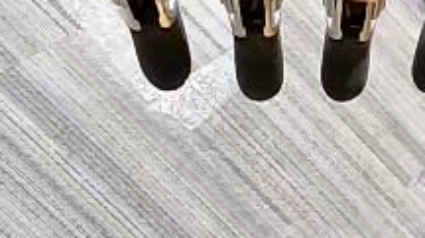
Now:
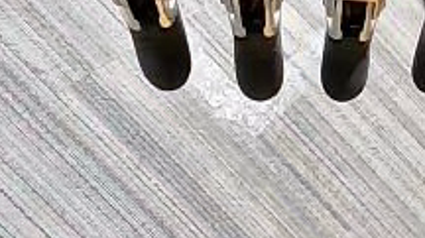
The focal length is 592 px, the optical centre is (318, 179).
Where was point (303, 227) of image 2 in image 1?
[242, 221]
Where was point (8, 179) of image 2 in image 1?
out of view
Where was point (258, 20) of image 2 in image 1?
on the gripper
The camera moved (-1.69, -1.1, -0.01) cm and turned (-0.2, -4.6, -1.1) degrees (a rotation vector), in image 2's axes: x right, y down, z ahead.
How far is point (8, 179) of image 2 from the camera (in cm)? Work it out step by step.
Match in image 1: out of view, so can't triangulate
Estimated depth ≈ 59.1 cm
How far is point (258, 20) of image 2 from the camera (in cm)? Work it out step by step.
Match in image 1: it moves with the camera, so can't triangulate
Estimated depth ≈ 16.2 cm
